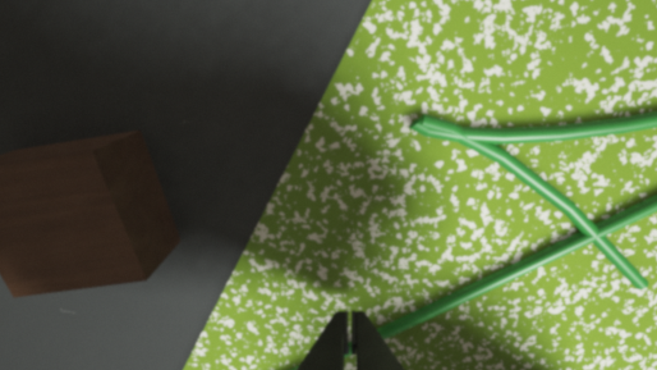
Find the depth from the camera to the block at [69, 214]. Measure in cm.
Roughly 10.8cm.
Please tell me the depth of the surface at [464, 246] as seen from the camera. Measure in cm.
Roughly 12.9cm.
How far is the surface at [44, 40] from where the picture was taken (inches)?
Roughly 4.5in.
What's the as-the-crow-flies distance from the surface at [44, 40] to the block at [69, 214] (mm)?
Roughly 51mm.
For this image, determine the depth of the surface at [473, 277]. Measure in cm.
Roughly 13.3cm.
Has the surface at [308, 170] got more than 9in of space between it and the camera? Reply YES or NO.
NO.
